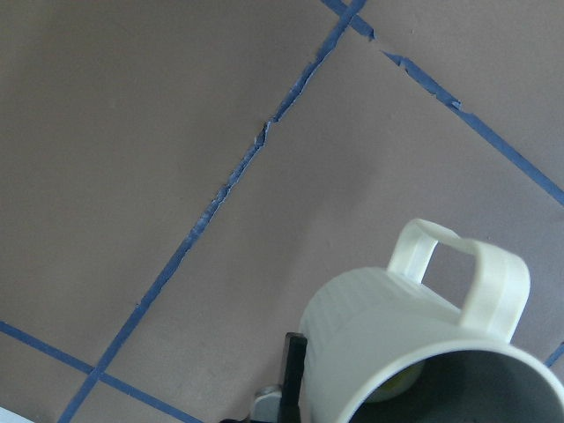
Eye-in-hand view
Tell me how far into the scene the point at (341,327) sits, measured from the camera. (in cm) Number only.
16.7
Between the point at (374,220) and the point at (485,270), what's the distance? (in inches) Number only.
9.2
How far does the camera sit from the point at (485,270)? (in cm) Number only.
14.4
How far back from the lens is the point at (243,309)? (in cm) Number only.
38.7
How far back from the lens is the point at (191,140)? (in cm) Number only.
34.2
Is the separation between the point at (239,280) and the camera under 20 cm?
Nope.
